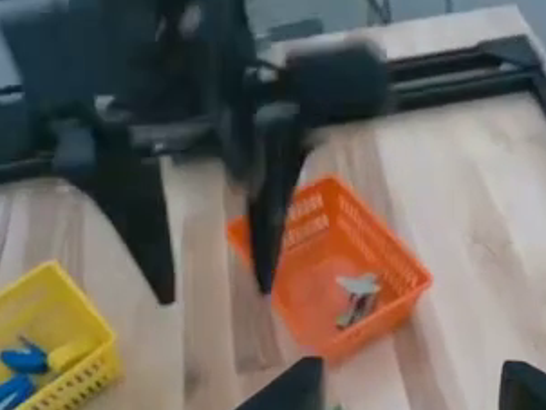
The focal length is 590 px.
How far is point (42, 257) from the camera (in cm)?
57.0
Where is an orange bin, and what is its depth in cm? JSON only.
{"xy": [340, 242], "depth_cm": 55.1}
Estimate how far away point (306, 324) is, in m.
0.50
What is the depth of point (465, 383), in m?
0.47
